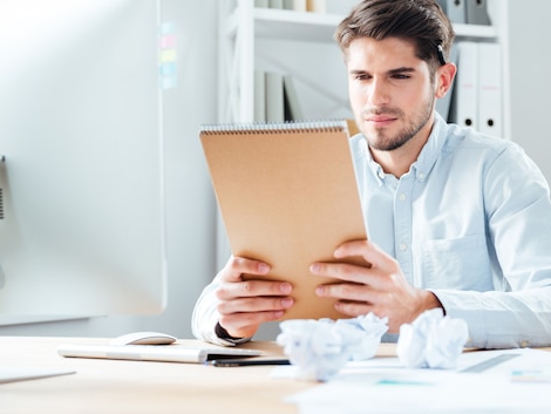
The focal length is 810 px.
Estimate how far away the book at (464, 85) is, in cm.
246.7
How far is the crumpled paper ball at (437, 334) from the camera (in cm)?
93.9
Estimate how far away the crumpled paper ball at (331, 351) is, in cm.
87.5
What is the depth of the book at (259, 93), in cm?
234.0
